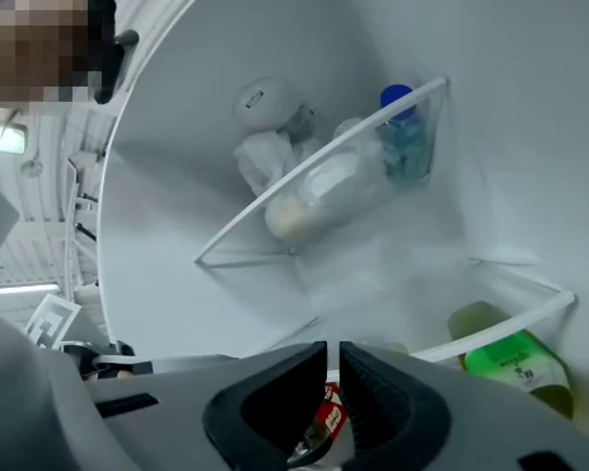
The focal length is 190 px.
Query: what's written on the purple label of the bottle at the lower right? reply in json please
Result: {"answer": "the label isn't purple, it's bright green, and the writing on it is too blurry to read"}
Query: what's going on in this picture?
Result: a gripper's dark jaws are in front of what looks like the inside of a fridge door, with bottles and other items sitting on its white shelves.
Query: I'm checking: the blue-capped bottle at (402, 131) further than 0.45m from the camera?
Result: No.
Query: How far into the scene is the spot at (257, 304), counting from the camera? No need to be exact.
Result: 0.37m or so.
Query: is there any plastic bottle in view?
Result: yes, there is
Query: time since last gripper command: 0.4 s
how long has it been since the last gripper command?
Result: 0.4 s
Query: is the camera less than 0.23m away from the spot at (281, 304)
Result: No.
